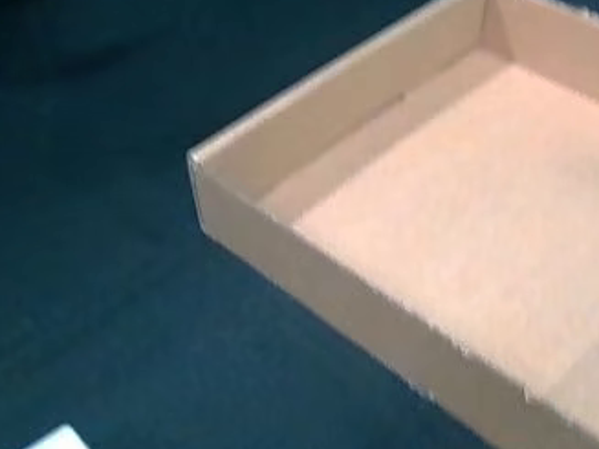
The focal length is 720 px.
**From where the camera stands, is the spot at pixel (x=330, y=431) or the spot at pixel (x=554, y=186) closer?**
The spot at pixel (x=330, y=431).

**How far do you reckon the spot at pixel (x=24, y=129) is from the spot at pixel (x=50, y=44) in meters?**
0.077 m.

**Estimate, in the real 3D scene, the distance from the spot at pixel (x=275, y=284) to the spot at pixel (x=330, y=431). Answer in meters.**
0.067 m.

